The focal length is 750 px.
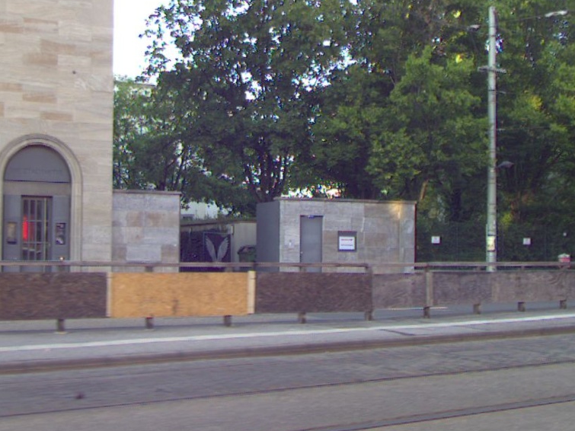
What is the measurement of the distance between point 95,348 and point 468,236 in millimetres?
26429

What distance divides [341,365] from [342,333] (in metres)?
2.13

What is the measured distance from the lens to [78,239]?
79.1ft

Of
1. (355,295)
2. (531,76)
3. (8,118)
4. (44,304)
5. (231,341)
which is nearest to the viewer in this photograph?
(231,341)

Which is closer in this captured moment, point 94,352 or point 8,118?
point 94,352

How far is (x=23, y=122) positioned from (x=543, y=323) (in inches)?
661

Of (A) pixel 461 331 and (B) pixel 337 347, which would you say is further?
(A) pixel 461 331

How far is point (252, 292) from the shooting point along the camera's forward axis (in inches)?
498

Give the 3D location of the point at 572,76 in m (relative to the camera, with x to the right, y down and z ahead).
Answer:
(11.11, -5.26, 31.27)

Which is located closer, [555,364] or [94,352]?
[94,352]

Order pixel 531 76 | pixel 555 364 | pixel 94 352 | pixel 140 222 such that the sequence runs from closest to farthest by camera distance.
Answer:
1. pixel 94 352
2. pixel 555 364
3. pixel 140 222
4. pixel 531 76

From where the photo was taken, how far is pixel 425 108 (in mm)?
30275

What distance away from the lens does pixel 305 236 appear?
28575mm

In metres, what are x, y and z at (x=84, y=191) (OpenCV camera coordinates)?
(-6.72, -0.76, 24.21)

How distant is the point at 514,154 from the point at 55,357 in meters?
29.6

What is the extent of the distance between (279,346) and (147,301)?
254 centimetres

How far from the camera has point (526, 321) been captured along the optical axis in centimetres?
1336

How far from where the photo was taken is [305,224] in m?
28.6

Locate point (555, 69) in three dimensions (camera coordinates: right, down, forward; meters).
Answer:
(10.59, -5.59, 31.64)

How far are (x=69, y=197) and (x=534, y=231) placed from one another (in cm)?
2091

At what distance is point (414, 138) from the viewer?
97.9ft

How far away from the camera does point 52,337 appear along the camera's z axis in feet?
32.4

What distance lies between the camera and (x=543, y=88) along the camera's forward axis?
112 ft
